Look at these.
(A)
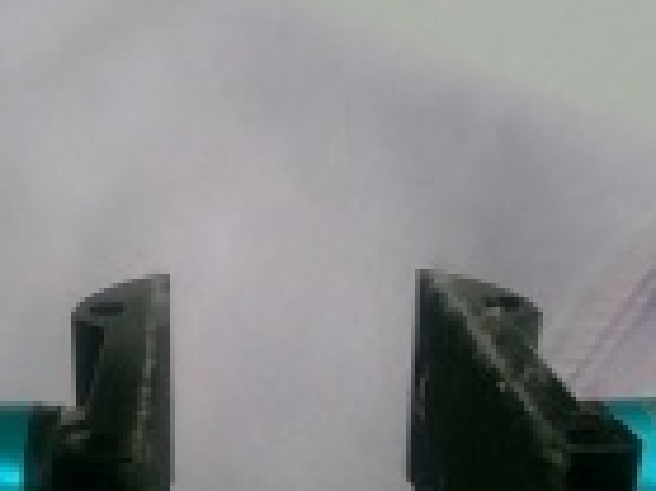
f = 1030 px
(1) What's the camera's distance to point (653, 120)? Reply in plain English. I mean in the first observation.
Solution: Estimated at 0.235 m.
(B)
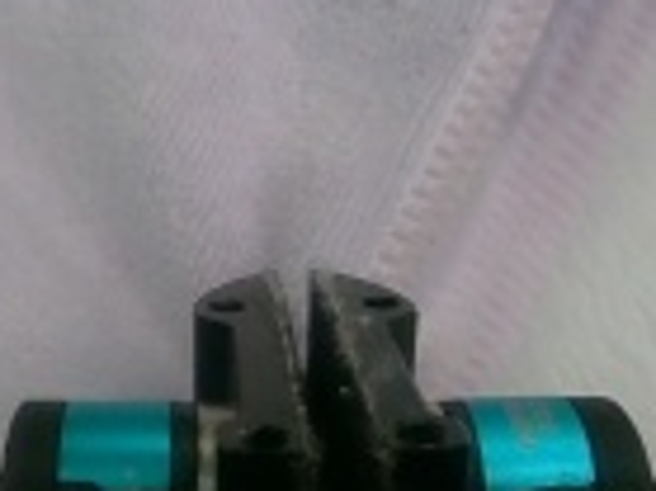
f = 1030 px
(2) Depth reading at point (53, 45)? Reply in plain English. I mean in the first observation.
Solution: 0.260 m.
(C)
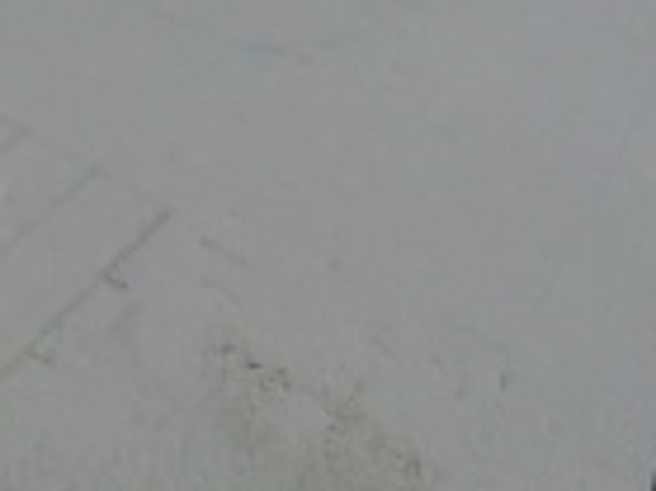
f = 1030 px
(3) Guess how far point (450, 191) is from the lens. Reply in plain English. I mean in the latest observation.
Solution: Estimated at 0.242 m.
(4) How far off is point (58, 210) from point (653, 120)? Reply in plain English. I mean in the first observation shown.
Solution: It's about 0.130 m.
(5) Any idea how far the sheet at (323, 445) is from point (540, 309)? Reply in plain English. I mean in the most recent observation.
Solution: Around 0.062 m, point to point.
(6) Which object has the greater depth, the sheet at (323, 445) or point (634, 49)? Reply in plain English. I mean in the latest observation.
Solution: Point (634, 49) sits farther back.
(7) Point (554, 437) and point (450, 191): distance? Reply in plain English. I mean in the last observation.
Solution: That's roughly 0.067 m.
